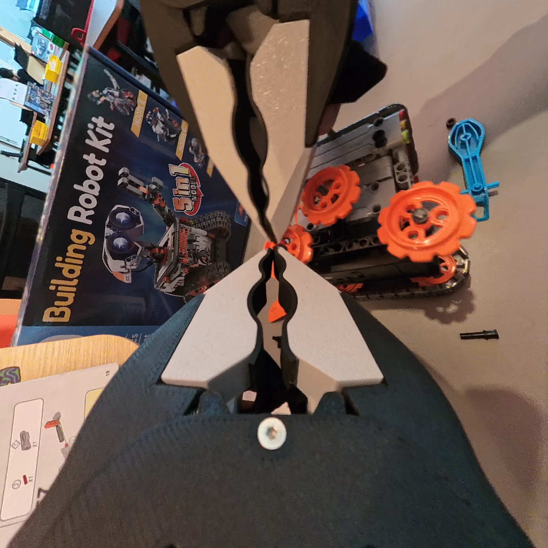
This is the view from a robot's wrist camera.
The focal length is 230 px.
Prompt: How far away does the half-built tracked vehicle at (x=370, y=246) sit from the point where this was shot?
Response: I'd estimate 14.2 cm.

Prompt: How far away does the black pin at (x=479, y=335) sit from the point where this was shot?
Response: I'd estimate 19.0 cm.

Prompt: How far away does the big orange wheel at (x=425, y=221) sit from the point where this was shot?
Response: I'd estimate 10.9 cm.

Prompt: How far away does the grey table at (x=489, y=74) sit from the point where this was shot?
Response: I'd estimate 21.6 cm.

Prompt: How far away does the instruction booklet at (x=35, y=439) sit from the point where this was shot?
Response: I'd estimate 16.8 cm.

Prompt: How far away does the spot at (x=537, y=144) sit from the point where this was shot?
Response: I'd estimate 19.0 cm.

